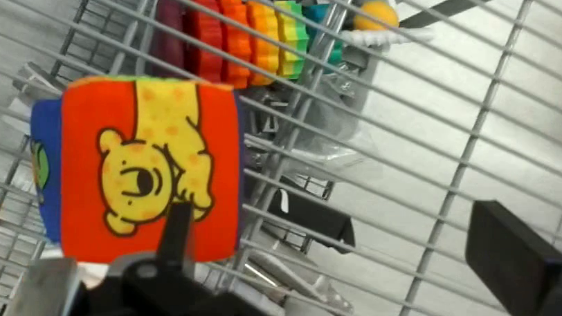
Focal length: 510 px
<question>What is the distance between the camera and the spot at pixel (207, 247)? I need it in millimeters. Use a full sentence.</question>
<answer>Relative to the camera, the spot at pixel (207, 247) sits at a depth of 229 mm.</answer>
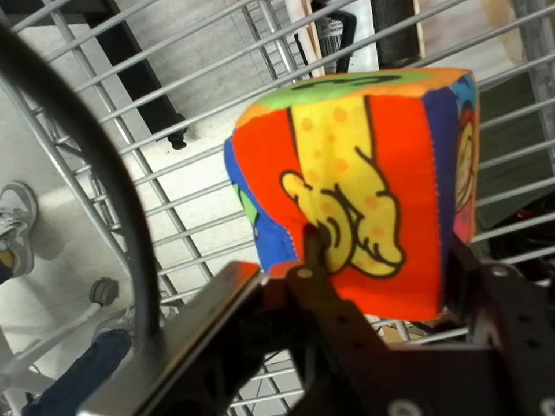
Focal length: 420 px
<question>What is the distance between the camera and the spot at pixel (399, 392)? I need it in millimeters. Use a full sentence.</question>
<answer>Relative to the camera, the spot at pixel (399, 392) sits at a depth of 72 mm.</answer>
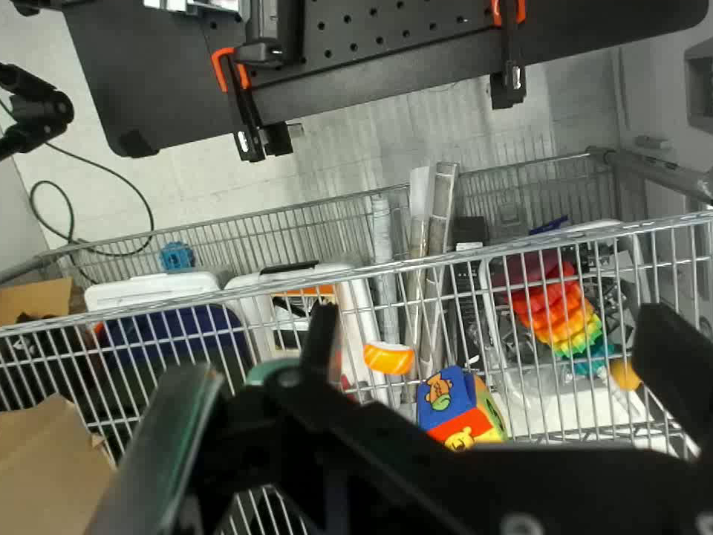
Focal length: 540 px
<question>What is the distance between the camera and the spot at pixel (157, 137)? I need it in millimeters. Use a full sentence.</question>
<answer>Relative to the camera, the spot at pixel (157, 137) sits at a depth of 634 mm.</answer>
